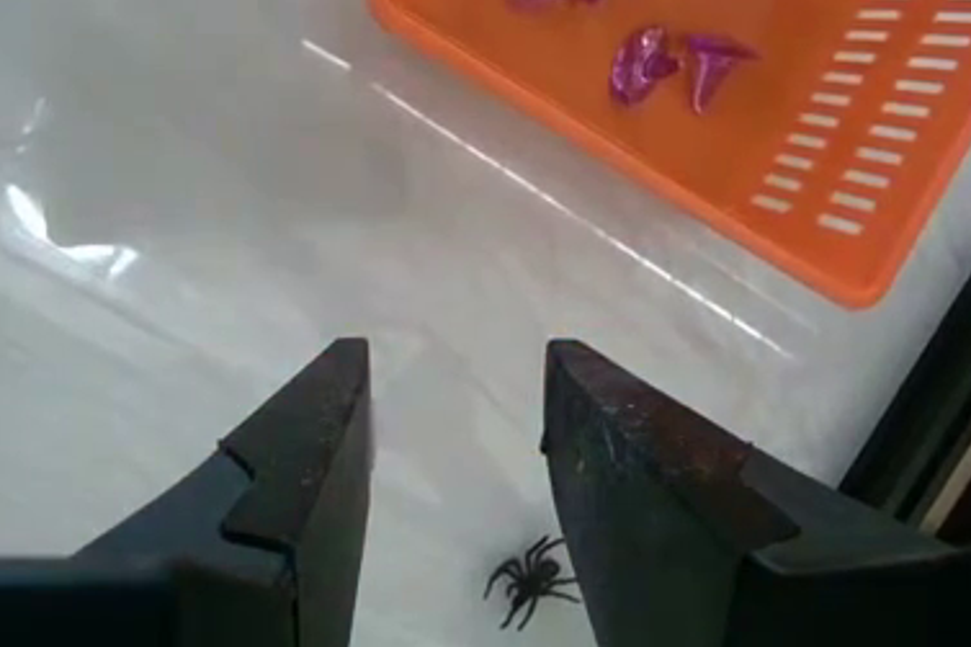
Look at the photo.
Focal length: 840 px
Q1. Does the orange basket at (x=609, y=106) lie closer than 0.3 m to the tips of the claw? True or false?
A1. True

